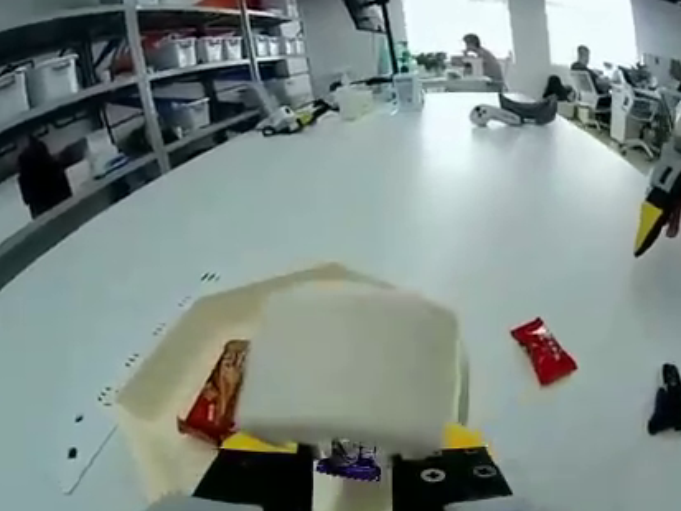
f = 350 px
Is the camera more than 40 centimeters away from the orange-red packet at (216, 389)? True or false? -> false
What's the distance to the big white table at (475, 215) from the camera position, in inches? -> Somewhere near 15 inches.
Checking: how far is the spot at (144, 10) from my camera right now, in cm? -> The spot at (144, 10) sits about 165 centimeters away.
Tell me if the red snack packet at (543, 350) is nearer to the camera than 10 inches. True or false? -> true
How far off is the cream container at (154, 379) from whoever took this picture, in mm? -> I'd estimate 198 millimeters.
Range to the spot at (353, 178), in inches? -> Roughly 22 inches from the viewpoint.
